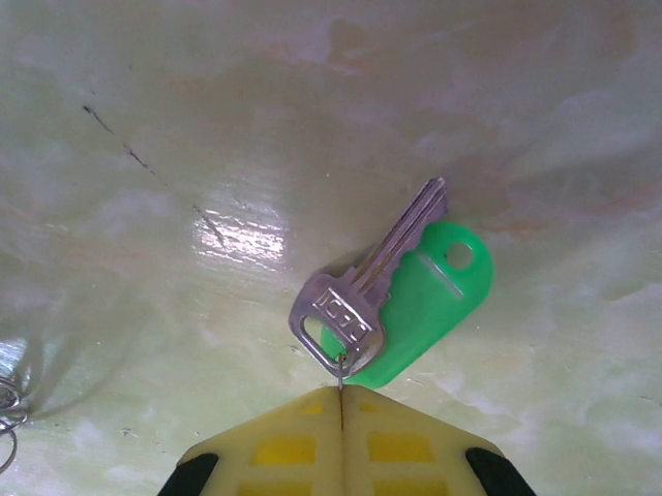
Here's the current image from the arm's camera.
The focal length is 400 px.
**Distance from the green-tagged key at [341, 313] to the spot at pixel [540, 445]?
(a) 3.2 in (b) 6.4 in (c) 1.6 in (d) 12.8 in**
(a) 3.2 in

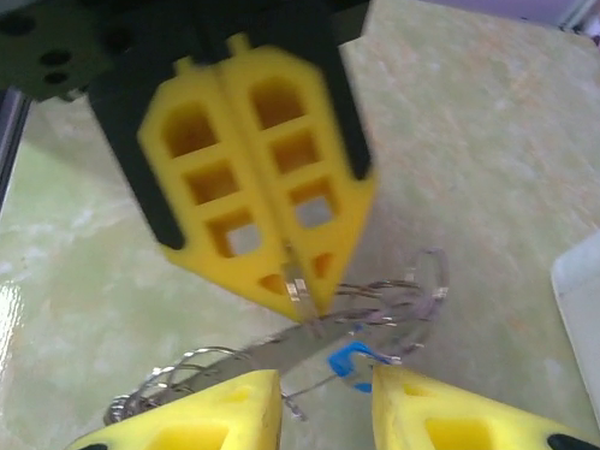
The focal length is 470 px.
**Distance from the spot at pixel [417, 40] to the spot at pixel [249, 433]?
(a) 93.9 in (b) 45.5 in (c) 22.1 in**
(c) 22.1 in

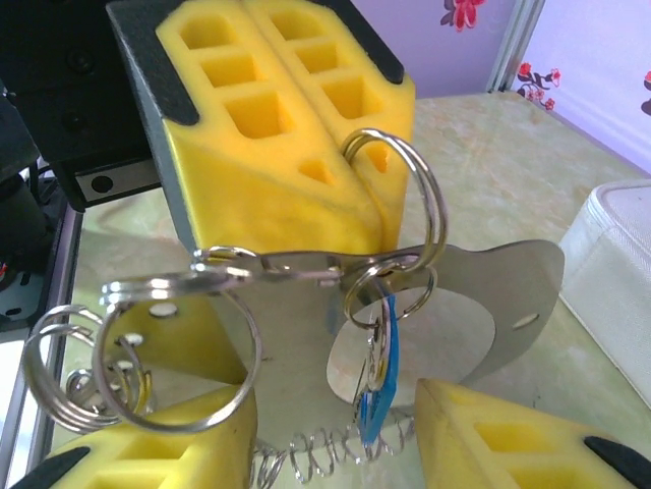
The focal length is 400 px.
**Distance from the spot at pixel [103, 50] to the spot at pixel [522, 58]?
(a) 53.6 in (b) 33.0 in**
(b) 33.0 in

